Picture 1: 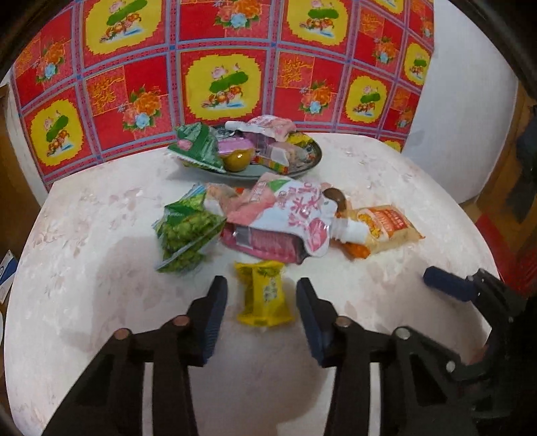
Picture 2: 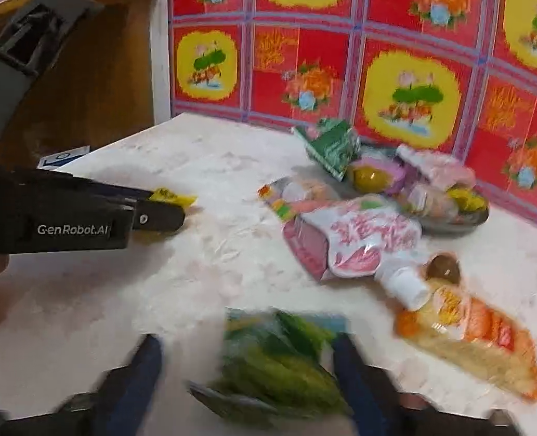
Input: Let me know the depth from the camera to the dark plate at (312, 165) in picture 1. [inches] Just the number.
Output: 8.3
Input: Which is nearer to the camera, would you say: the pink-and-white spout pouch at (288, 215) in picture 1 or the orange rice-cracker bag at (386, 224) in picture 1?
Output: pink-and-white spout pouch
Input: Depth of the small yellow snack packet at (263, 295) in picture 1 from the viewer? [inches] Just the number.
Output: 4.4
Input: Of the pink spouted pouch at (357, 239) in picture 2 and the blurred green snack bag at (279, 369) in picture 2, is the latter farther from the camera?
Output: No.
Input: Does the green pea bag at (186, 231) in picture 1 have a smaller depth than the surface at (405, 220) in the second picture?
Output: Yes.
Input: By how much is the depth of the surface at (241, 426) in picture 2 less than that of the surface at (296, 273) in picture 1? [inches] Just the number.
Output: 1.3
